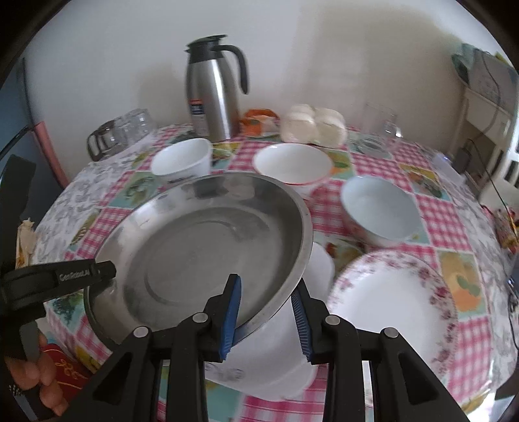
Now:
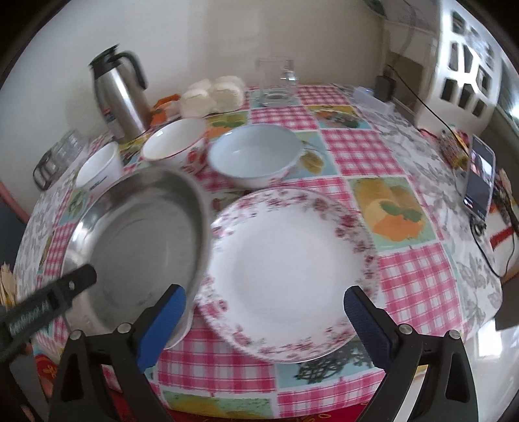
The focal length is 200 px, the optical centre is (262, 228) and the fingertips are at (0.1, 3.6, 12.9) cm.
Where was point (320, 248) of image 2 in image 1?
[417, 312]
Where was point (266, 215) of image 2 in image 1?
[381, 273]
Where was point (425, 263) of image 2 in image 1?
[477, 332]
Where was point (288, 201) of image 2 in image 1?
[401, 265]
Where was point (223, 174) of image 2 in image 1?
[357, 223]
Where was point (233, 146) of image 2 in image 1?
[360, 195]
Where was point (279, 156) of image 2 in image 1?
[399, 220]
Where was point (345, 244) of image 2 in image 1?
[435, 311]
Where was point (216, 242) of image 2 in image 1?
[338, 292]
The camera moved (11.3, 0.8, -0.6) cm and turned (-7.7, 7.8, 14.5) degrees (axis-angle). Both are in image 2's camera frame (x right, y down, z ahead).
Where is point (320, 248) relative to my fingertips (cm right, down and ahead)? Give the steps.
In image 1: (417, 312)
Lens distortion: too large to triangulate
Depth ≈ 20.9 cm
Right of the camera ≈ 6.3 cm
Down from the camera ≈ 2.1 cm
From the fingertips = (right, down, depth) - fingertips = (6.3, 2.1, 20.9) - (0.1, 3.6, 12.9) = (6.2, -1.5, 8.0) cm
Between the fingers? no
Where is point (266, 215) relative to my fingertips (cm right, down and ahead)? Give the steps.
In image 1: (381, 273)
Lens distortion: too large to triangulate
Depth ≈ 23.0 cm
Right of the camera = (x - centre x) × depth / focal length = (266 - 262) × 23.0 / 200 = 0.5 cm
Down from the camera = (y - centre y) × depth / focal length = (215 - 228) × 23.0 / 200 = -1.5 cm
From the fingertips = (right, down, depth) - fingertips = (0.5, -1.5, 23.0) - (0.1, 3.6, 12.9) = (0.4, -5.1, 10.1) cm
Between the fingers? no
